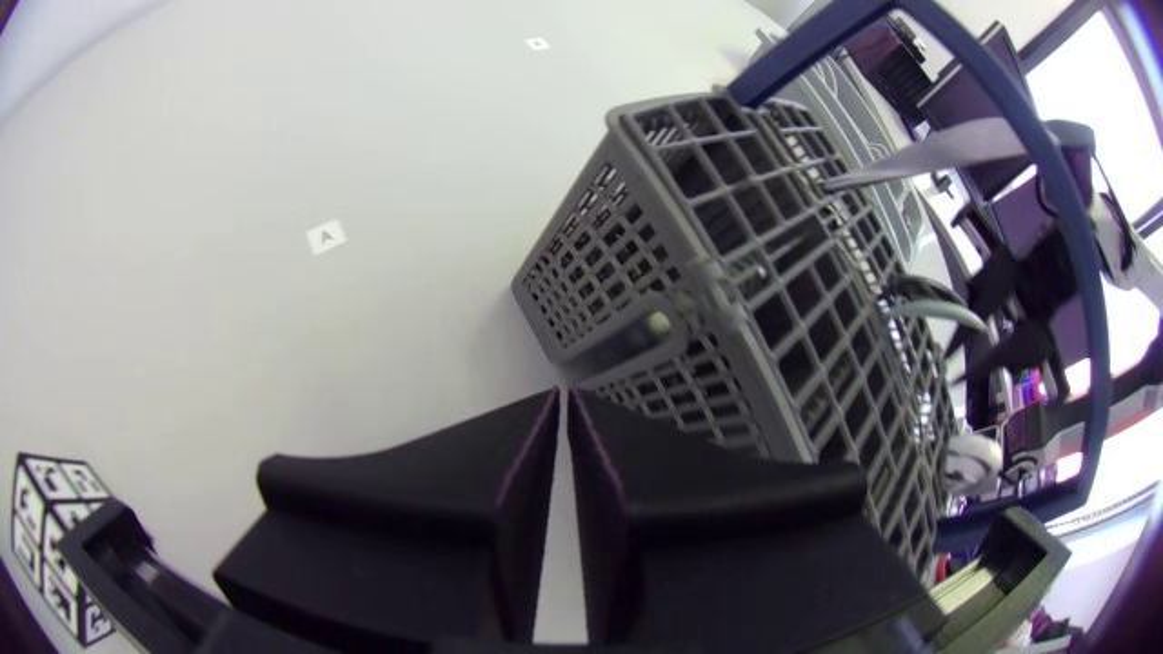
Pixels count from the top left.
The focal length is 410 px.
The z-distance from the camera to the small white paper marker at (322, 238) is 17.8 cm.
